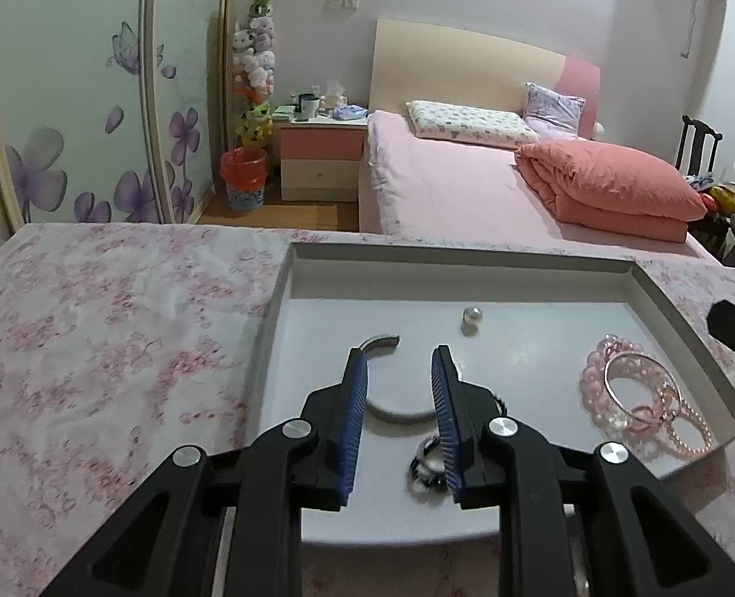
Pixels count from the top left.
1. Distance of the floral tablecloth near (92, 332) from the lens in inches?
Looks like 8.7 in.
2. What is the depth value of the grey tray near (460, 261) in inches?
Roughly 11.1 in.
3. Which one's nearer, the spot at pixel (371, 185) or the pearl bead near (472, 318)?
Closer: the pearl bead near (472, 318)
